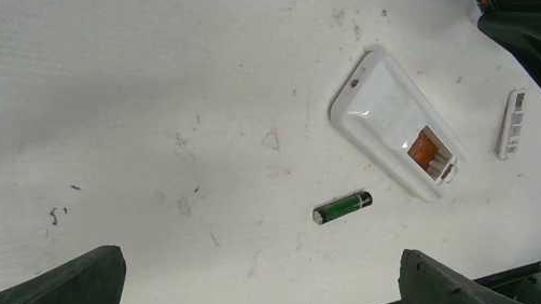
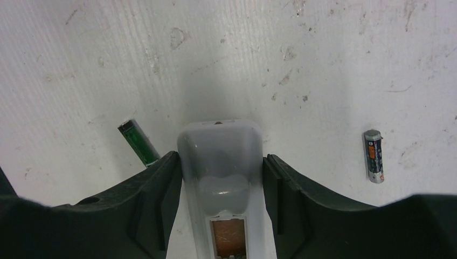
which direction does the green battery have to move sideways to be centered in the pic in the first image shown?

left

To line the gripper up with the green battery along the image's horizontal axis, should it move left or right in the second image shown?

left

